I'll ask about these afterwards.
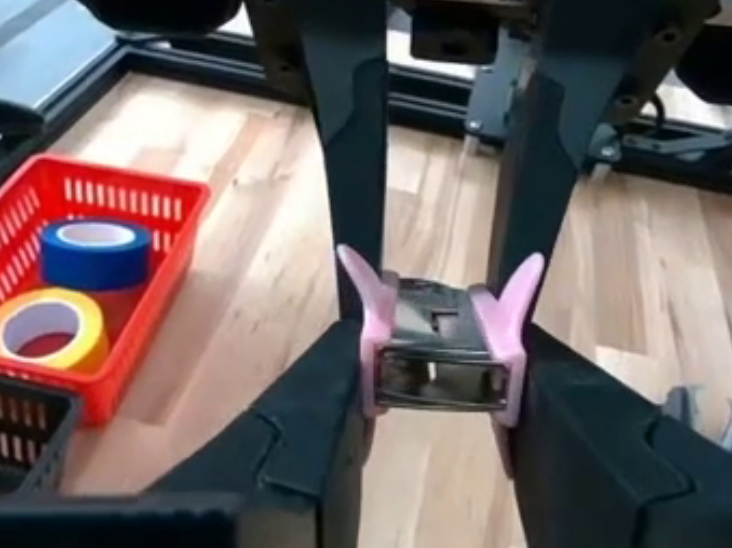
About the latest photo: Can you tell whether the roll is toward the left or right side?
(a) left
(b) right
a
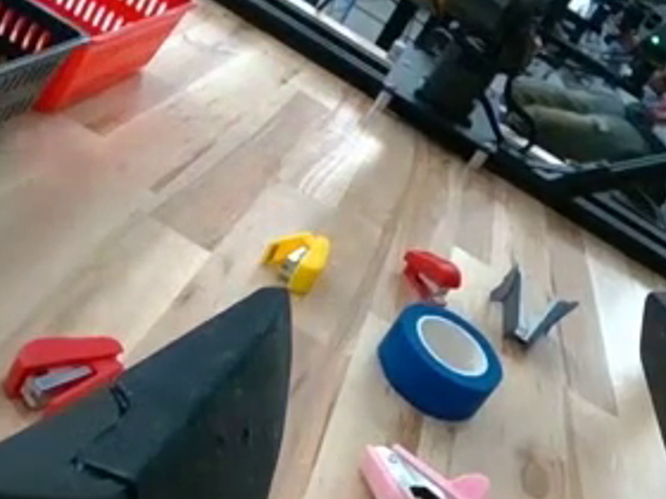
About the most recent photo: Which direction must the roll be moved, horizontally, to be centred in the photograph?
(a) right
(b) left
b
